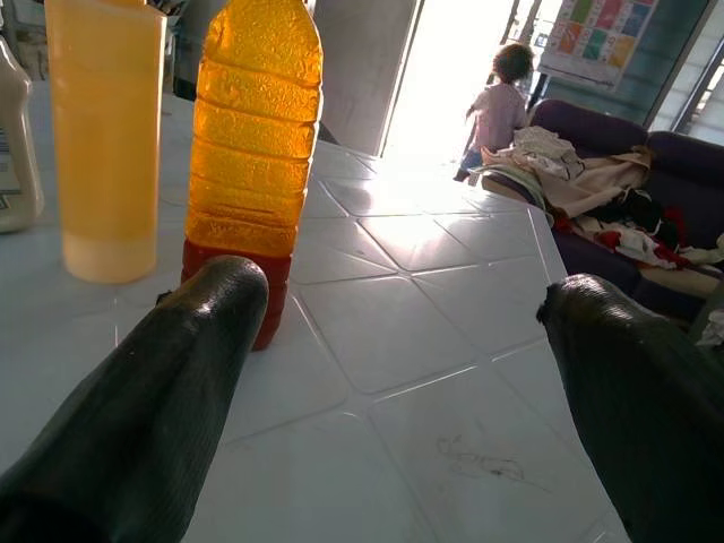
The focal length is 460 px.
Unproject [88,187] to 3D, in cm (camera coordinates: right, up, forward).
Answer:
(-14.8, 4.4, 24.4)

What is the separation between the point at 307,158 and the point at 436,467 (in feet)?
0.501

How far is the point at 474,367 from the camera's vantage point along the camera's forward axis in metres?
0.287

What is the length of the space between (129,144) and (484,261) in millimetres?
340

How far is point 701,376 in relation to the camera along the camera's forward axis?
0.063 metres

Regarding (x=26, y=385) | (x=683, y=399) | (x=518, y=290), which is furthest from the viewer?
(x=518, y=290)

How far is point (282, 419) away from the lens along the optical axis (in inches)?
8.25

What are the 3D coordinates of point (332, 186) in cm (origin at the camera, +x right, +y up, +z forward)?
(-3.7, 10.0, 55.8)

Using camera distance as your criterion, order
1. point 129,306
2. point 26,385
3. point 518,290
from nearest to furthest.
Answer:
point 26,385 → point 129,306 → point 518,290

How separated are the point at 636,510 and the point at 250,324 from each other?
73 millimetres

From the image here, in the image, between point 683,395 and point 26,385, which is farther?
point 26,385

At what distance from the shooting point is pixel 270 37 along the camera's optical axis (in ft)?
0.610

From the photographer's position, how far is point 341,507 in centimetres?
17.7

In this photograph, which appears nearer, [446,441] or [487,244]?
[446,441]

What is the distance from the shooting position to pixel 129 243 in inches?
10.38

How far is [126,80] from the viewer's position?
0.743ft

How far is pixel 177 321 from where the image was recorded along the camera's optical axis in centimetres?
6.8

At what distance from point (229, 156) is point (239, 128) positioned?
1.4 centimetres

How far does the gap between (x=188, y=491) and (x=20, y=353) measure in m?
0.190

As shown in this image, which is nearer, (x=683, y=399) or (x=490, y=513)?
(x=683, y=399)

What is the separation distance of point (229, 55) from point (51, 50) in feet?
0.335

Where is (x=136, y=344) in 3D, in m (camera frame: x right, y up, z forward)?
(-0.032, -0.011, 0.064)

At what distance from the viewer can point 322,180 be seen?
0.567 m
